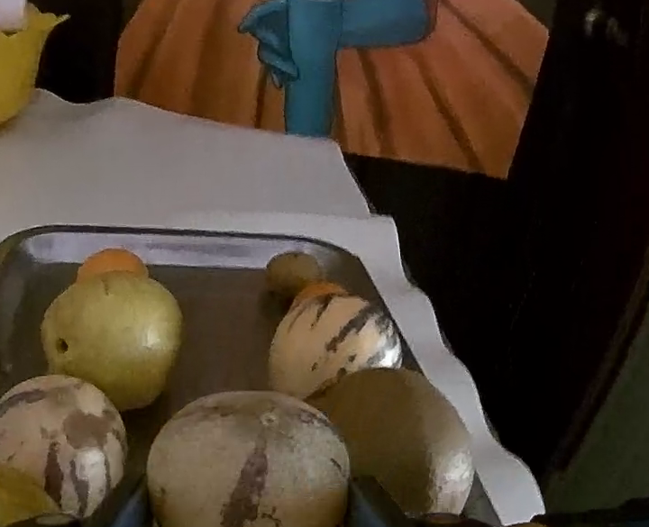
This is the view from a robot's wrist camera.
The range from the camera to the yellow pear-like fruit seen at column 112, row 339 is 23.0 cm.
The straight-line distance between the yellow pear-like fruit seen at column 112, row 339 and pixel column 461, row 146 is 82.0 cm.
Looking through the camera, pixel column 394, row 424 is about 21.0 cm away.
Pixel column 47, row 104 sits 61.0 cm from the camera.
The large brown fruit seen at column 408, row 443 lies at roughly 20.6 cm from the camera.
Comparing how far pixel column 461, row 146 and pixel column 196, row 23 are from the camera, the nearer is pixel column 196, row 23.
